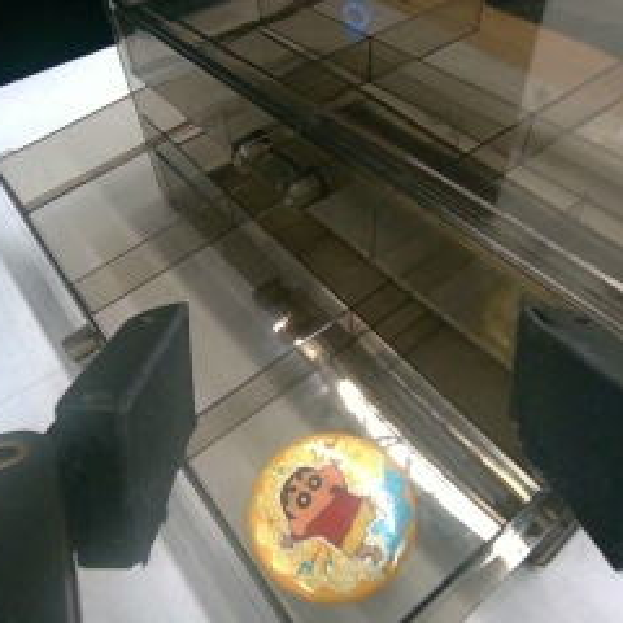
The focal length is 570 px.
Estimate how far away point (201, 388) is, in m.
0.22
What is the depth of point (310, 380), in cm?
21.9
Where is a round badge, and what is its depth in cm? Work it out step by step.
Location: (333, 502)
Edge pixels: (250, 517), (414, 517)
Apparent span = 414 - 250 = 164 px
True span ≈ 4.2 cm
Distance = focal length × true span / apparent span = 570 × 4.2 / 164 = 14.6 cm
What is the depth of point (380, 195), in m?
0.14
